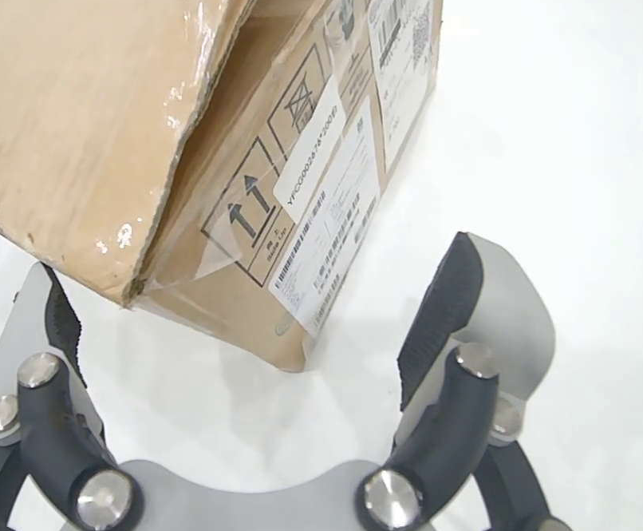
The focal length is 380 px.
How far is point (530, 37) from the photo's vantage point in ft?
0.971

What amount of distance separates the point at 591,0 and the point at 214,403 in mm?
407

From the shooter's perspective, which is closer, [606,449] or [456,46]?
[606,449]

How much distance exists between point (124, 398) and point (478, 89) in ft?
1.106

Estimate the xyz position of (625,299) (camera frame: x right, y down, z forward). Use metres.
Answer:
(0.163, 0.019, 0.229)

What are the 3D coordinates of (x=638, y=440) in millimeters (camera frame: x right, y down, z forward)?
(152, 85, 208)

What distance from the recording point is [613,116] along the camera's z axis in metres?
0.263

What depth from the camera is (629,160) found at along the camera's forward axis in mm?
252

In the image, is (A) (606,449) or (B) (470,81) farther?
(B) (470,81)

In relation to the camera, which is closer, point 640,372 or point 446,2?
point 640,372

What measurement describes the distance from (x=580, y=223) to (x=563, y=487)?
14.0 cm

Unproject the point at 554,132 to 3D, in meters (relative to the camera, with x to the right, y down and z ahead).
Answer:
(0.154, -0.086, 0.267)

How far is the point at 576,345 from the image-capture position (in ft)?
0.743

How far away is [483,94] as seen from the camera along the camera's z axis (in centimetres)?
28.8

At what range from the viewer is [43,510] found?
9.60 inches

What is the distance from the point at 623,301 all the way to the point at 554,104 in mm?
137

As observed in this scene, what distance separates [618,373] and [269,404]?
188mm

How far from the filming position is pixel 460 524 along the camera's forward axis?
212 millimetres

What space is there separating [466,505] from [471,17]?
34.3cm

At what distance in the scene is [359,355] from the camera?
244 mm

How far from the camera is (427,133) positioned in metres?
0.286
